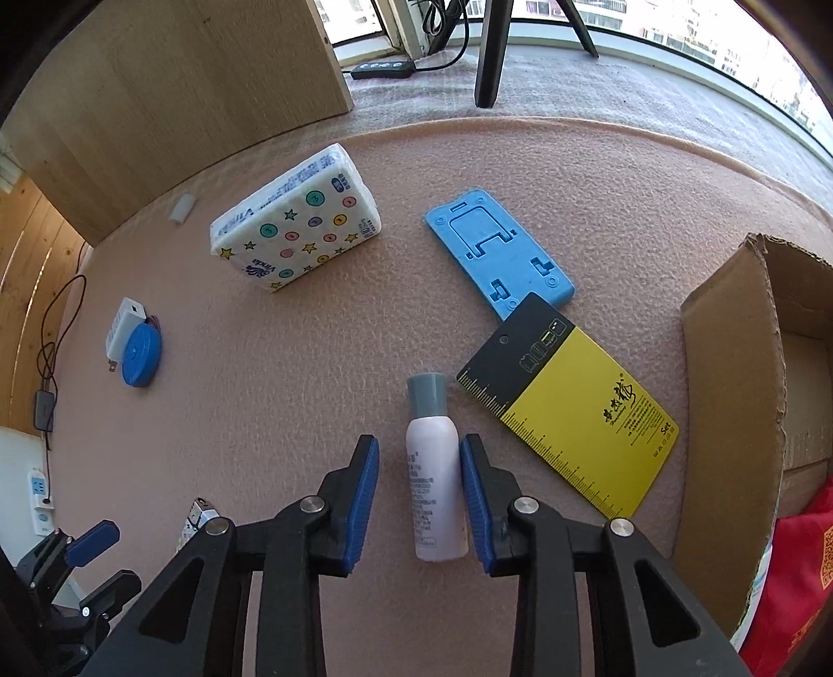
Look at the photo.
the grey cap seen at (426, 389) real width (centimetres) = 1.4
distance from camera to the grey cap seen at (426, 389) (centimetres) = 11.6
